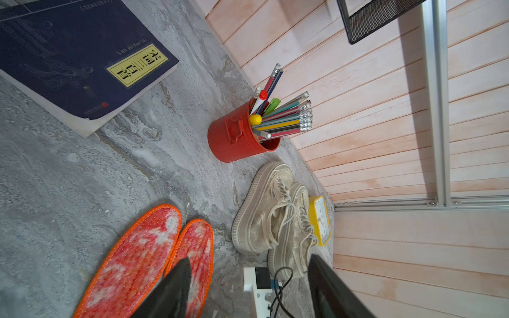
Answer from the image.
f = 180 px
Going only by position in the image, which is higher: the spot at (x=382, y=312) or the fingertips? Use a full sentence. In the image, the fingertips appear higher than the spot at (x=382, y=312).
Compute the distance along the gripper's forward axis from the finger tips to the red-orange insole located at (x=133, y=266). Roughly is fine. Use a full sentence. The remaining forward travel before the fingers are even with the red-orange insole located at (x=133, y=266) is 9 centimeters.
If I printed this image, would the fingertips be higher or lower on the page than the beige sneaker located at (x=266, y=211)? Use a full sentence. In the image, the fingertips appear lower than the beige sneaker located at (x=266, y=211).
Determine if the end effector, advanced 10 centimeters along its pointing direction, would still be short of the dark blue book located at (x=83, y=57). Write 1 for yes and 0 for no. 1
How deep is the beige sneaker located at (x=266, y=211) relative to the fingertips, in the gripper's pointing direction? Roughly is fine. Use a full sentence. For the fingertips to be even with the beige sneaker located at (x=266, y=211), the arm must advance 23 centimeters.
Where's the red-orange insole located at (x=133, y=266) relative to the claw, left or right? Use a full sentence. The lateral correction needed for the red-orange insole located at (x=133, y=266) is to the left.
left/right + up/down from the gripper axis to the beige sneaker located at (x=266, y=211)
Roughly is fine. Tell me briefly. It's 3 centimeters right and 16 centimeters down.
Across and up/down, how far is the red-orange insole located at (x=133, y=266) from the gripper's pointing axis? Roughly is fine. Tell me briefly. You'd move 15 centimeters left and 13 centimeters down.
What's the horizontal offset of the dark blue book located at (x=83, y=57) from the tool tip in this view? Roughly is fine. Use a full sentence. I need to move sideways to line up with the dark blue book located at (x=83, y=57), and the move is 21 centimeters left.
